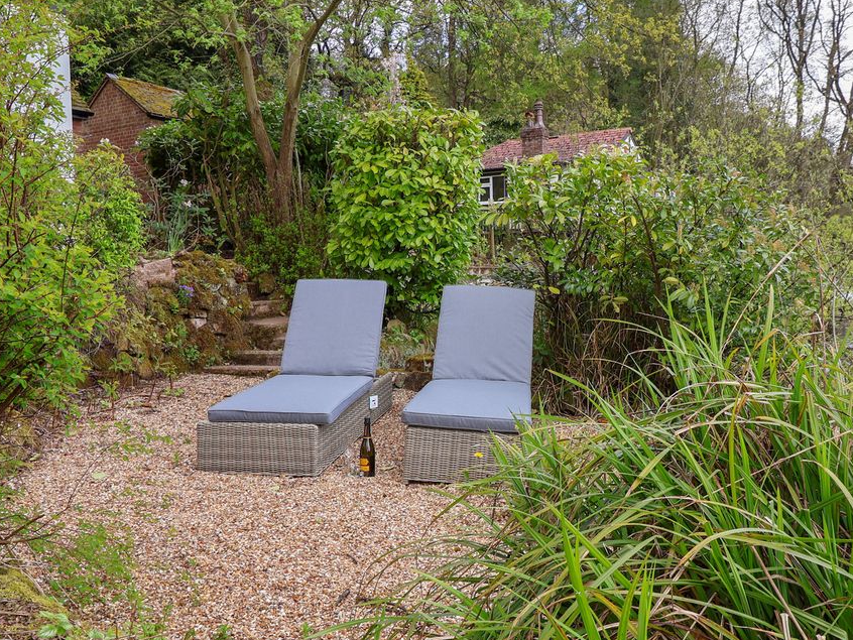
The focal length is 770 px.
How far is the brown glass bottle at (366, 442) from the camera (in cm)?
480.9
